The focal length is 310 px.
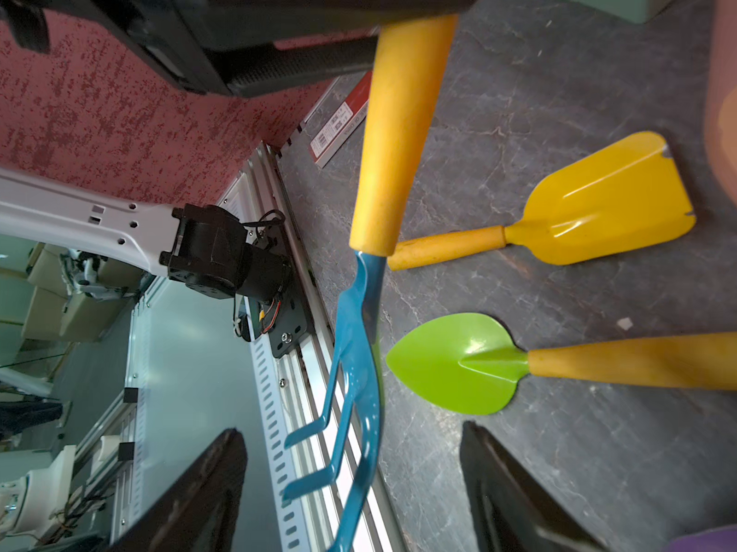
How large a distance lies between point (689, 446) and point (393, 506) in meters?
0.197

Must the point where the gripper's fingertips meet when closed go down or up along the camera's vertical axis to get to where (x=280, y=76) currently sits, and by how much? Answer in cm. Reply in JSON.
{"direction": "up", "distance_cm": 11.8}

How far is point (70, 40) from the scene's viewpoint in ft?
1.294

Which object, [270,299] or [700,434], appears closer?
[700,434]

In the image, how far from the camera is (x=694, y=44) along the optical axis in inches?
8.84

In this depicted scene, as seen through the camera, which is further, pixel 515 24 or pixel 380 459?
pixel 515 24

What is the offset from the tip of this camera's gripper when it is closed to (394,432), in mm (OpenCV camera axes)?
(28, 79, 182)

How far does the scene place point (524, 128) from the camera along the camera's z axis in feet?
0.921

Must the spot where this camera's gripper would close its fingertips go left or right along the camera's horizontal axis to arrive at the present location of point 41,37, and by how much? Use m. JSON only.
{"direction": "left", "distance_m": 0.105}

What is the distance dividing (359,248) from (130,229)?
28.4 cm

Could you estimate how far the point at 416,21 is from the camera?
8.8 cm

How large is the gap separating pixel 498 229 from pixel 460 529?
210mm

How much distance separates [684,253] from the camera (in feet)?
0.660

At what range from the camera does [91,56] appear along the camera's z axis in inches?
16.30

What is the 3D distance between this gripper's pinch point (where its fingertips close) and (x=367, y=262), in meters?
0.056

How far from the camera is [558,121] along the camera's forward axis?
0.869 ft

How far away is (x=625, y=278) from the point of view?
214 millimetres

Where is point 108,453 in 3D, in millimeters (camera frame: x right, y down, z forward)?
(-531, 338, 602)

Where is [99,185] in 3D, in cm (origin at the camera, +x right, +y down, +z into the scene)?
(-50.0, -15.7, 54.0)

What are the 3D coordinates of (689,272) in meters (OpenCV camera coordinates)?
(0.190, -0.002, 0.197)

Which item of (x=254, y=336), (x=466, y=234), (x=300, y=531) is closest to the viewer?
(x=466, y=234)

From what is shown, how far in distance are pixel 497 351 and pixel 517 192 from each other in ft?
0.410

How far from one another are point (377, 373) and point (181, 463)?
20.69 inches

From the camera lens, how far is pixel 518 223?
255mm

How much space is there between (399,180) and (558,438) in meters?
0.200

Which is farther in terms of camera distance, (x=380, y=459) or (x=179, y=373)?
(x=179, y=373)

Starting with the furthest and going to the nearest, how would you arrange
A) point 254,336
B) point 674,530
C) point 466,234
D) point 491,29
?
point 254,336
point 491,29
point 466,234
point 674,530
